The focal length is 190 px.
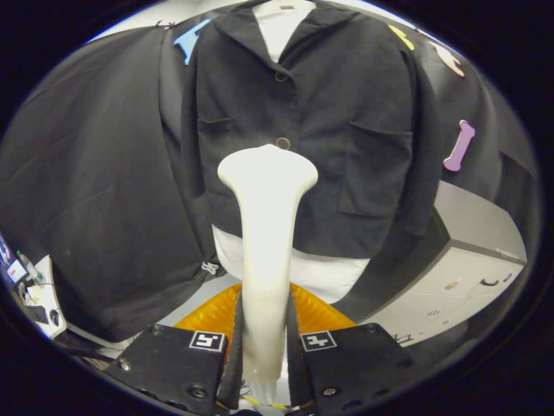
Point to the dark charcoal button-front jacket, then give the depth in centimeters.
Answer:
(332,115), 21.6 centimeters

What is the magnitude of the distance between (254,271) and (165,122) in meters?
0.97

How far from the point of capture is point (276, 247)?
124mm

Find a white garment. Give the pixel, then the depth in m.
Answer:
(320, 272), 0.344 m

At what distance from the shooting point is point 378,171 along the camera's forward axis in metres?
0.23

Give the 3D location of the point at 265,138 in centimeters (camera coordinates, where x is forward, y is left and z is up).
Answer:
(26.6, 1.6, 12.2)

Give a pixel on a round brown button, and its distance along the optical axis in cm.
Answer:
(283, 142), 26.3 cm

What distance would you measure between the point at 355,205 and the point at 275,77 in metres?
0.26

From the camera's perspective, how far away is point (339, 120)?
0.708ft

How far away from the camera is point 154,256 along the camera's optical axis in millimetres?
906

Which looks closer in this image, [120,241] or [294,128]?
[294,128]

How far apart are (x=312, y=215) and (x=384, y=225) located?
0.12 m

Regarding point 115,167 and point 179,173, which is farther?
point 179,173

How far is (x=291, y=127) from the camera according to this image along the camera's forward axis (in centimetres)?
24.6

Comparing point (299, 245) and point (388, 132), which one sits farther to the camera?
point (299, 245)

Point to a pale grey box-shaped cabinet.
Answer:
(470,259)

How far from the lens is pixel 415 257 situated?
0.27 metres

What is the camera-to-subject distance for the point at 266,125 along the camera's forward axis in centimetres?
25.7

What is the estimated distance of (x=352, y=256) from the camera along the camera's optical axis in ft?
1.00

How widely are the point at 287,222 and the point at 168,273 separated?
126.1cm

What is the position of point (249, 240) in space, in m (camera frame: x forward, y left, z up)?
(0.127, 0.019, -0.026)

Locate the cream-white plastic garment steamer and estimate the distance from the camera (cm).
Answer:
[265, 231], 12.8 cm
